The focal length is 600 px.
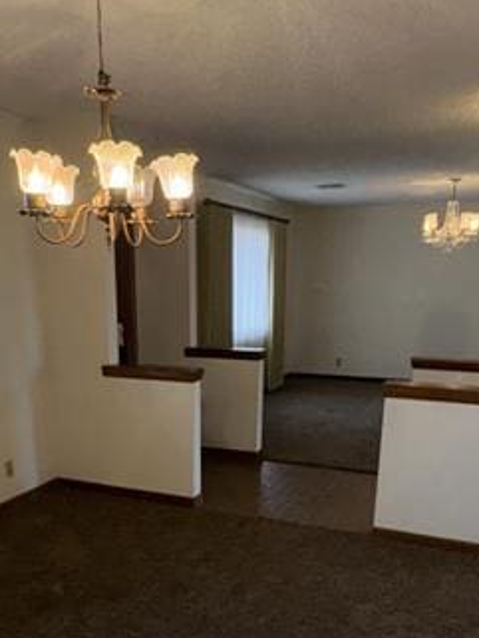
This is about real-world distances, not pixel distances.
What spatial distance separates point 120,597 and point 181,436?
1457 millimetres

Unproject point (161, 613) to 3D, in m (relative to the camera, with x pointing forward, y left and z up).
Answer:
(2.62, 0.37, -1.41)

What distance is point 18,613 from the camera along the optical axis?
8.50 feet

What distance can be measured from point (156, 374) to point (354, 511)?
1.66m

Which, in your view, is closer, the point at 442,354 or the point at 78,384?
the point at 78,384

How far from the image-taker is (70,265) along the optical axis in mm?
4327

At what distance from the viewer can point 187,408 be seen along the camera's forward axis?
408 centimetres

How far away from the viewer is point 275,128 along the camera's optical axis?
4661 millimetres

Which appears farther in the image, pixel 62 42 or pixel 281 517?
pixel 281 517

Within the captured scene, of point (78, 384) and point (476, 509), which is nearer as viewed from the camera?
point (476, 509)

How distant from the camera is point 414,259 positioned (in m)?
9.10

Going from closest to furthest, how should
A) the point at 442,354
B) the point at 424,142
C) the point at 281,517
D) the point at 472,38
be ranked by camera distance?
the point at 472,38 → the point at 281,517 → the point at 424,142 → the point at 442,354

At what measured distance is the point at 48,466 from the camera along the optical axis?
14.5ft

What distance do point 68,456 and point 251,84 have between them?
274cm

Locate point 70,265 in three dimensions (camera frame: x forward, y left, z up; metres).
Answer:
(4.33, 1.17, 0.30)

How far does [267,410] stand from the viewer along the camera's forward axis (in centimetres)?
720

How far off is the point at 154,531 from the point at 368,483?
186 cm

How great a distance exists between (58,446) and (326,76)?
117 inches

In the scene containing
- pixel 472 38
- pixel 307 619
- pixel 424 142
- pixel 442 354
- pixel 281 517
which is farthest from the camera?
pixel 442 354

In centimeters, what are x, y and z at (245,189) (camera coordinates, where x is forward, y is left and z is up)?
(753, -4, 132)

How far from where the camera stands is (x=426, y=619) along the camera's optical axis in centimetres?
262

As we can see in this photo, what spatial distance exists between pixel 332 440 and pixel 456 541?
2.50 meters

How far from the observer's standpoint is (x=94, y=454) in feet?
14.3
